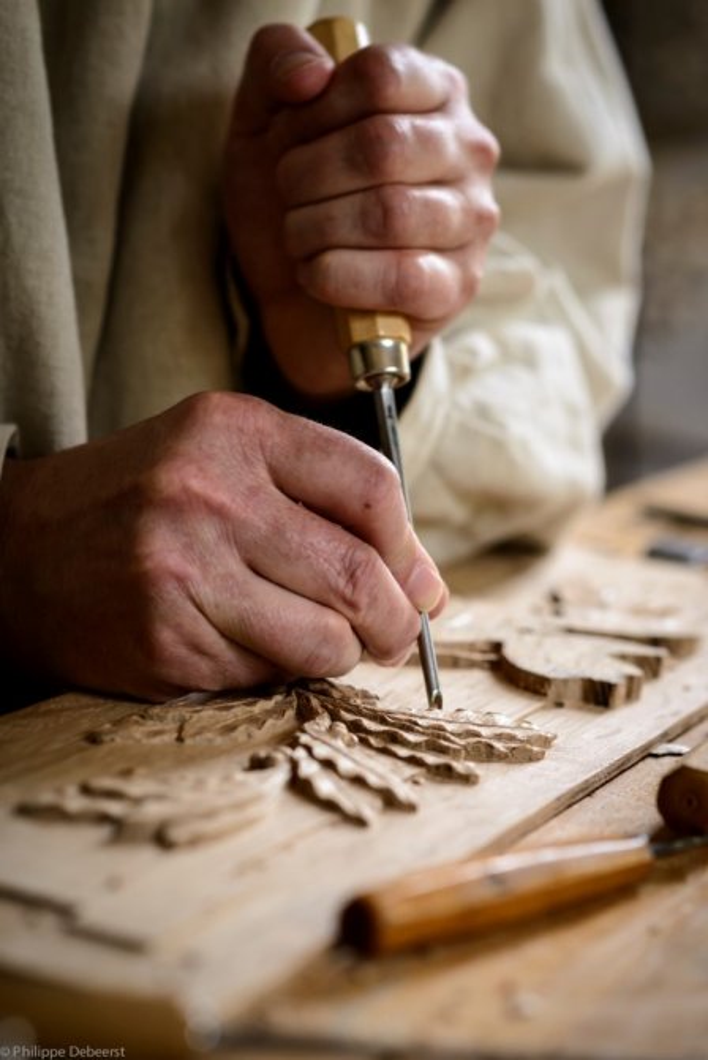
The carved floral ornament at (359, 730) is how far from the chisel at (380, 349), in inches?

5.7 in

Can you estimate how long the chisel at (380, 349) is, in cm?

24.6 cm

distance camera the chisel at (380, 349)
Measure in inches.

25.3 in

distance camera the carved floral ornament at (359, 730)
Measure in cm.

57.7 cm

